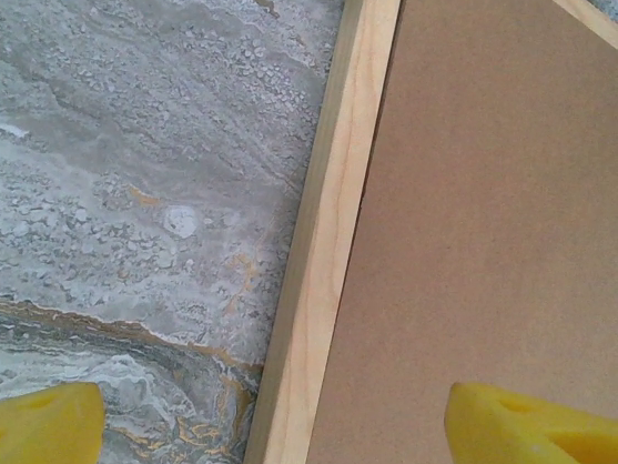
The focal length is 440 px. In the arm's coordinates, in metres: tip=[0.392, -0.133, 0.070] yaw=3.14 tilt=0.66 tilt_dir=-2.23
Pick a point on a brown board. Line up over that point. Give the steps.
Brown board: pixel (483, 273)
Where the gripper would land: (205, 362)
Gap right in the image: about 0.115 m
Gap up in the image: about 0.028 m
Image right, in the arm's axes = (cos(yaw), sin(yaw)) = (cos(3.14), sin(3.14)) = (-1.000, 0.002)
Image up, in the arm's axes = (-sin(yaw), cos(yaw)) = (-0.002, -1.000)
Move = gap right * image right + gap up * image up = 0.115 * (-1.000, 0.002) + 0.028 * (-0.002, -1.000) = (-0.115, -0.028) m
Target = tip + move = (0.392, -0.133) + (-0.115, -0.028) = (0.277, -0.161) m
Distance to move = sqrt((-0.115)^2 + (-0.028)^2) = 0.118 m
Lined up before moving (within 0.02 m)? 0.118 >= 0.02, so no
